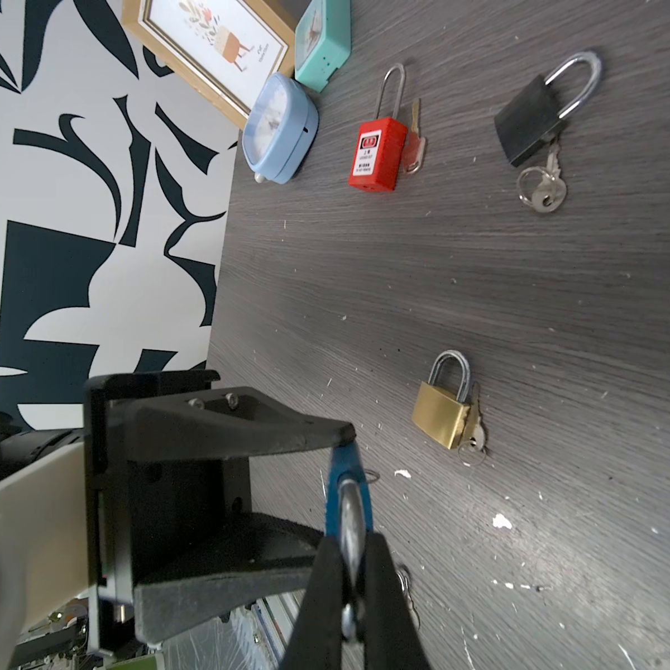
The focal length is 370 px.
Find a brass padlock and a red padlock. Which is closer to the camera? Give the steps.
Brass padlock: pixel (445, 415), depth: about 22.3 cm
Red padlock: pixel (382, 135), depth: about 27.9 cm
Depths: 22.3 < 27.9
Closer to the camera: brass padlock
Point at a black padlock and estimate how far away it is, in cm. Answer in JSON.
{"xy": [531, 121], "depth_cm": 19.2}
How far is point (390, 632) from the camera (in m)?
0.063
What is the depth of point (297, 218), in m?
0.427
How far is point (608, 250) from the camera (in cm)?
16.9
